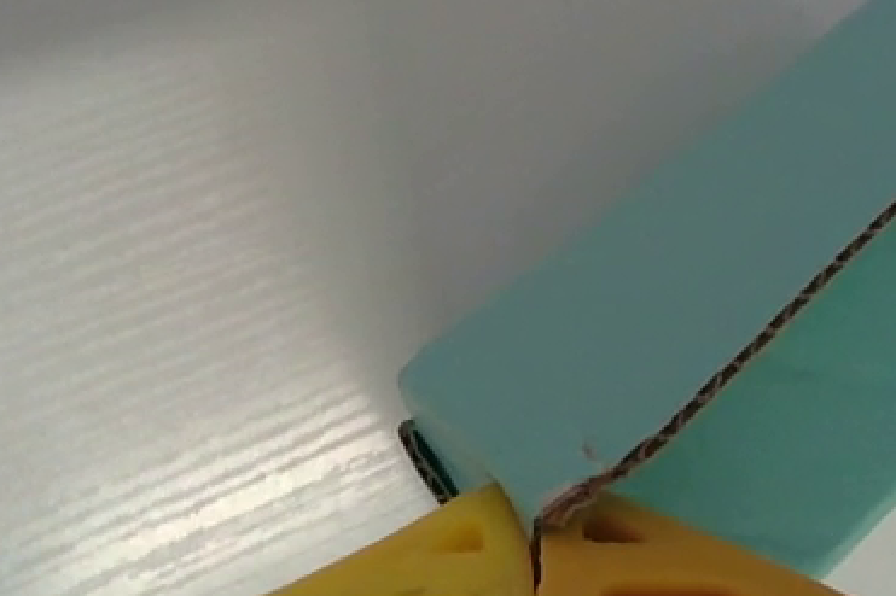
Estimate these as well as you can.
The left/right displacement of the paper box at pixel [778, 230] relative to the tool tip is 2.4 centimetres to the right.
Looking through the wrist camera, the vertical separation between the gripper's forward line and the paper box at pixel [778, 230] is 2.6 centimetres up.
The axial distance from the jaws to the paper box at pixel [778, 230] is 1.6 centimetres.
